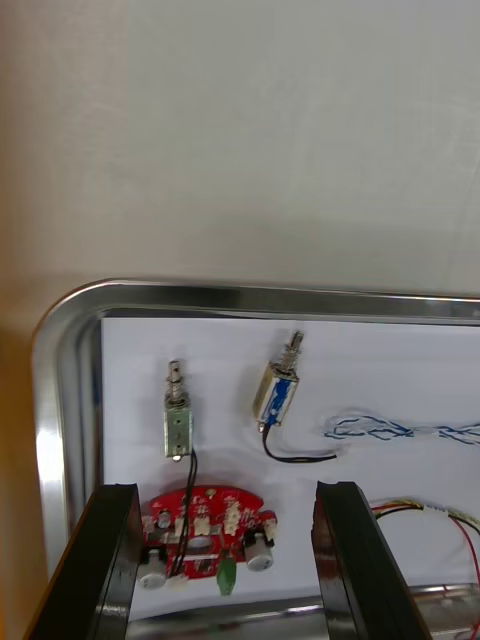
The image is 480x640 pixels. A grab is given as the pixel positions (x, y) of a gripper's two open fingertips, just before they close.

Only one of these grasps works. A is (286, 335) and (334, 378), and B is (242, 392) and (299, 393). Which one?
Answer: B

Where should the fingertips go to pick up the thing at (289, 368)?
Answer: [[233, 407], [301, 406]]

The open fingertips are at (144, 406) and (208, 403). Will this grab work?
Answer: Yes

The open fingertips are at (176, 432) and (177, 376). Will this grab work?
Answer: No

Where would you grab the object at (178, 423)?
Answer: [[142, 404], [210, 399]]

